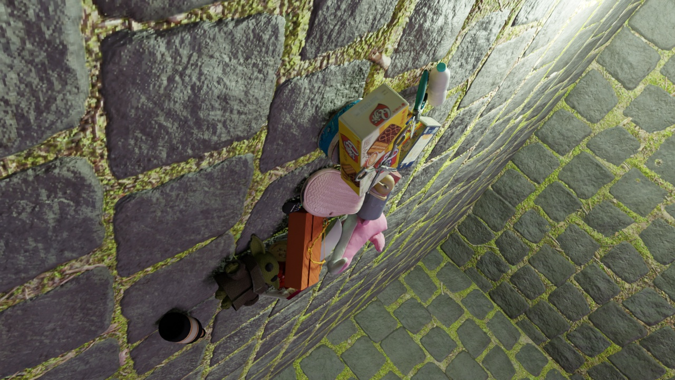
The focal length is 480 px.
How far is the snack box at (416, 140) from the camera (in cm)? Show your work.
Endpoints: (431, 117), (399, 170)
Physical size ≈ 15.6 cm
Apparent size = √((431 - 399)² + (170 - 117)²) = 62 px
Distance from the camera = focal length · physical size / apparent size = 480 · 15.6 / 62 = 120.8 cm
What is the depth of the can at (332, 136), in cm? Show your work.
Endpoints: (358, 98), (334, 164)
Physical size ≈ 13.4 cm
Apparent size = √((358 - 334)² + (164 - 98)²) = 70 px
Distance from the camera = focal length · physical size / apparent size = 480 · 13.4 / 70 = 91.9 cm
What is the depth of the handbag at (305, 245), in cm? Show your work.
Endpoints: (307, 212), (298, 290)
Physical size ≈ 17.9 cm
Apparent size = √((307 - 298)² + (290 - 212)²) = 79 px
Distance from the camera = focal length · physical size / apparent size = 480 · 17.9 / 79 = 108.8 cm
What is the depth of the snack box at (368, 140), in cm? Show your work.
Endpoints: (393, 89), (342, 179)
Physical size ≈ 19.0 cm
Apparent size = √((393 - 342)² + (179 - 89)²) = 103 px
Distance from the camera = focal length · physical size / apparent size = 480 · 19.0 / 103 = 88.5 cm
